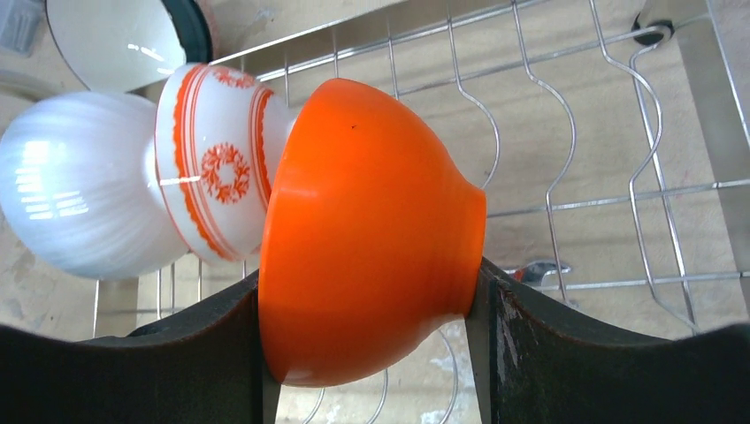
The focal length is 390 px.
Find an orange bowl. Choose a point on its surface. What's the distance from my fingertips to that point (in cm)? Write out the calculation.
Where the fingertips would meet: at (377, 257), depth ≈ 15.0 cm
Orange bowl: at (373, 231), depth ≈ 9.5 cm
Ahead = object depth - fingertip depth = 9.5 - 15.0 = -5.5 cm
Right of the fingertips ≈ 0.0 cm
Down from the fingertips ≈ -1.2 cm
Total distance = sqrt(ahead^2 + right^2 + down^2) = sqrt((-5.5)^2 + 0.0^2 + (-1.2)^2) = 5.6 cm
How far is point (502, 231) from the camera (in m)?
0.247
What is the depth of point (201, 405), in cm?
7.0
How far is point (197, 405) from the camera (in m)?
0.068
